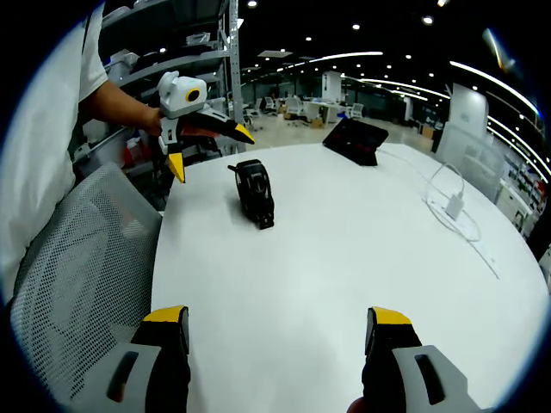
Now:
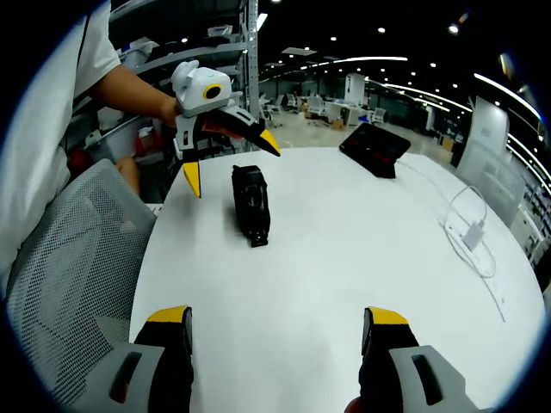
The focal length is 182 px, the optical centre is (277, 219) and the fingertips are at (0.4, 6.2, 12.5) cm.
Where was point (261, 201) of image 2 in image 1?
[265, 188]
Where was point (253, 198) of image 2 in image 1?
[259, 184]
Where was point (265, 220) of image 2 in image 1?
[269, 205]
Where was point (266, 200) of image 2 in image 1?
[269, 187]
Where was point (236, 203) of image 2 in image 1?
[240, 194]
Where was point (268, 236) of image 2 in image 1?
[272, 219]
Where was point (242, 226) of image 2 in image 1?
[248, 213]
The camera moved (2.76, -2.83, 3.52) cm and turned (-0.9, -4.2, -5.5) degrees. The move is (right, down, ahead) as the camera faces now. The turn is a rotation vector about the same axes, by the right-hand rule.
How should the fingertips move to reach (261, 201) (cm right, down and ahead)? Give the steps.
Match in image 1: (265, 188)
Lens distortion: small
With the camera's turn undone = (265, 188) rotated by (0.9, 4.2, 5.5) degrees = (281, 185)
Parallax in x = 281 - 261 = 20 px
Pixels from centre = 281 - 277 = 4 px
Depth = (focal length * move right - pixels from centre * move ahead) / parallax = (182 * 2.76 - 4 * 3.52) / 20 = (502.32 - 14.08) / 20 = 488.24 / 20 = 24.4 cm
Right of the camera = (x - centre x) * depth / focal length = (261 - 277) * 24.4 / 182 = -2.1 cm
Down from the camera = (y - centre y) * depth / focal length = (201 - 219) * 24.4 / 182 = -2.4 cm
From the fingertips = (right, down, depth) - fingertips = (-2.1, -2.4, 24.4) - (0.4, 6.2, 12.5) = (-2.5, -8.6, 11.9) cm
Between the fingers? no
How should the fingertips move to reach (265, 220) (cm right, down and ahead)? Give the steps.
Match in image 1: (269, 205)
Lens distortion: small
With the camera's turn undone = (269, 205) rotated by (0.9, 4.2, 5.5) degrees = (284, 202)
Parallax in x = 284 - 265 = 19 px
Pixels from centre = 284 - 277 = 7 px
Depth = (focal length * move right - pixels from centre * move ahead) / parallax = (182 * 2.76 - 7 * 3.52) / 19 = (502.32 - 24.64) / 19 = 477.68 / 19 = 25.1 cm
Right of the camera = (x - centre x) * depth / focal length = (265 - 277) * 25.1 / 182 = -1.7 cm
Down from the camera = (y - centre y) * depth / focal length = (220 - 219) * 25.1 / 182 = 0.1 cm
From the fingertips = (right, down, depth) - fingertips = (-1.7, 0.1, 25.1) - (0.4, 6.2, 12.5) = (-2.1, -6.1, 12.6) cm
Between the fingers? no
